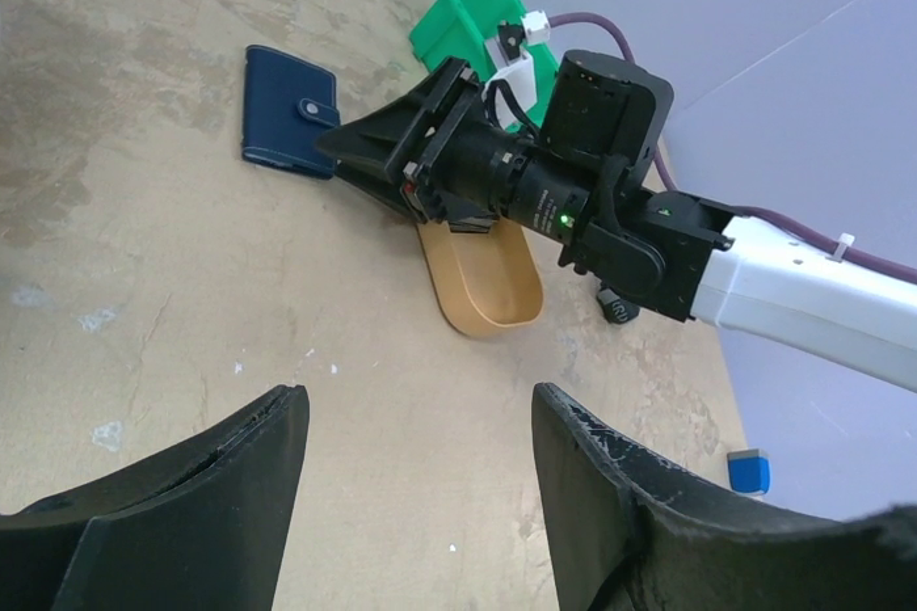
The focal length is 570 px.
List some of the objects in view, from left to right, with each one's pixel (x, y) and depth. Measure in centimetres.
dark blue wallet: [290, 101]; 45.7 cm
tan plastic tray: [487, 285]; 54.6 cm
blue cube: [748, 470]; 69.7 cm

